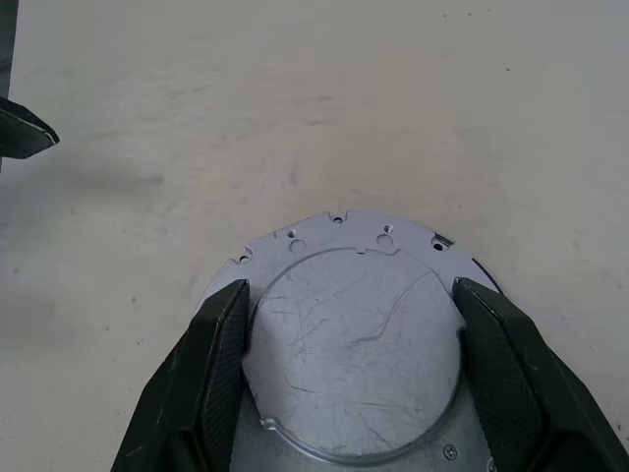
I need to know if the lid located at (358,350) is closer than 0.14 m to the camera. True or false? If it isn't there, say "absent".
True
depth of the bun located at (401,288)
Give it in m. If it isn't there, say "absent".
absent
